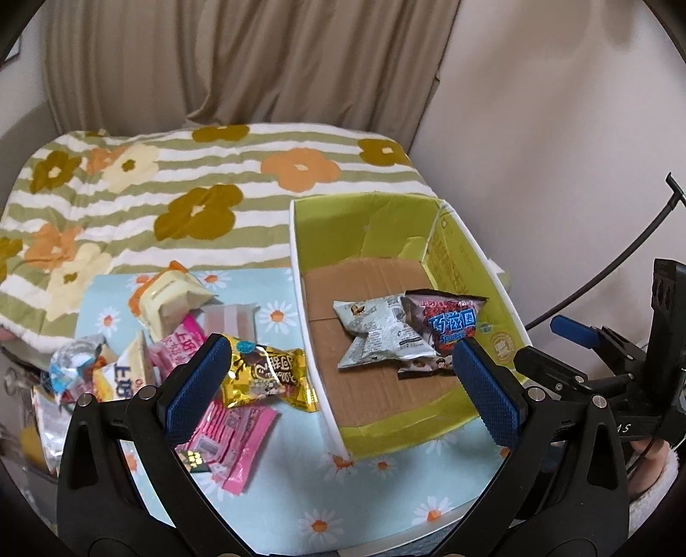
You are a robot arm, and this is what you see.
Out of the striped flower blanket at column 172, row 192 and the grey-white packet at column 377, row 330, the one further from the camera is the striped flower blanket.
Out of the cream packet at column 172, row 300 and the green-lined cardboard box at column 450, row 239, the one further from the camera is the green-lined cardboard box.
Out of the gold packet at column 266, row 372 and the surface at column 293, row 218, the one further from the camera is the surface at column 293, row 218.
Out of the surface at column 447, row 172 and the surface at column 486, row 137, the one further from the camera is the surface at column 447, row 172.
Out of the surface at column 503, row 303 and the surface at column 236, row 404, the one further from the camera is the surface at column 503, row 303.
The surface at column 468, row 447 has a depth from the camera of 28.0 cm.
